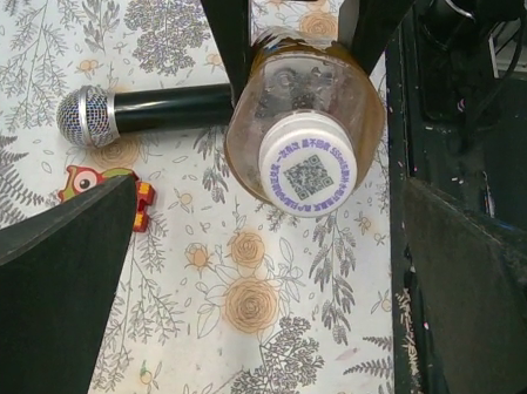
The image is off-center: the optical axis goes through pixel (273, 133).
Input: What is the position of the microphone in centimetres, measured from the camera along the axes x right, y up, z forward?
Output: (-13.8, 1.3, 35.2)
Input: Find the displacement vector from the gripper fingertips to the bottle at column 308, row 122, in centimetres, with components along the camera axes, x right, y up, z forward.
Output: (1.2, 2.1, -1.1)
